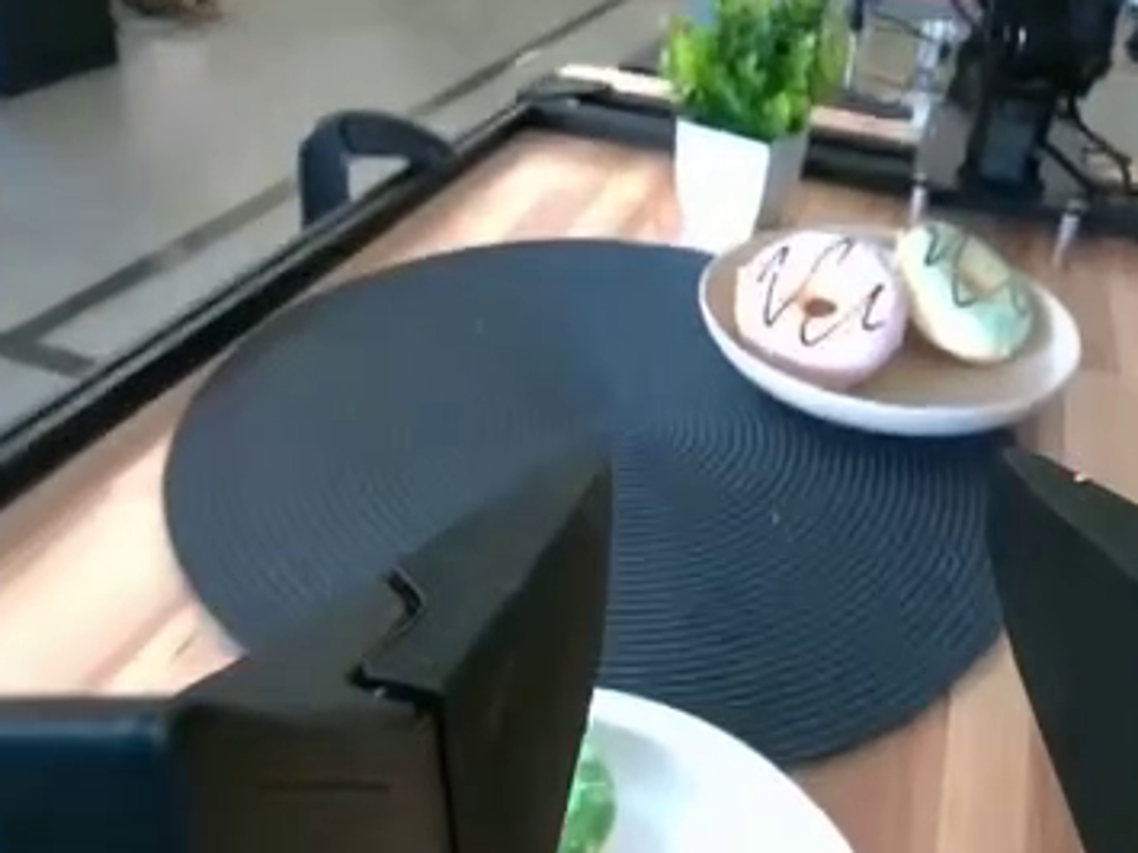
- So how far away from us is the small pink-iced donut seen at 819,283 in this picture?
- 52.9 cm.
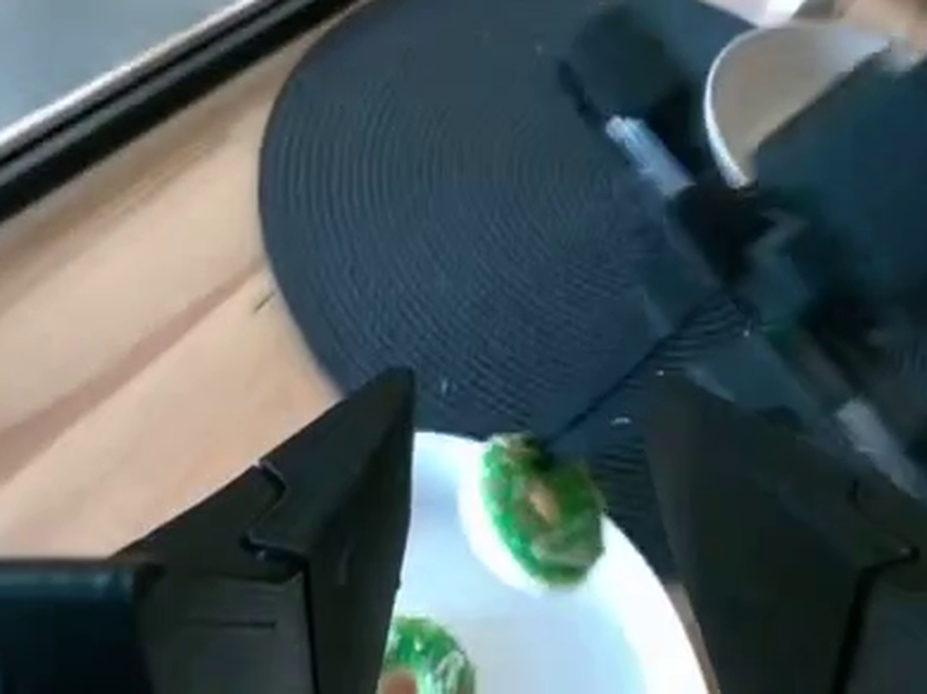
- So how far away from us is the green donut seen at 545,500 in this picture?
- 21.8 cm.
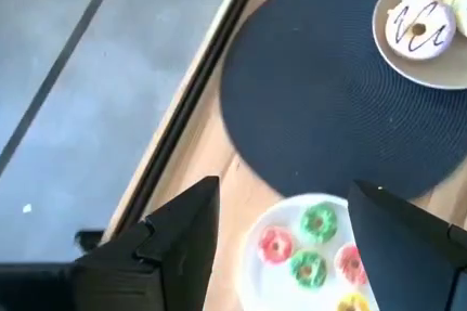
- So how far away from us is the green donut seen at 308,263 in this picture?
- 43.6 cm.
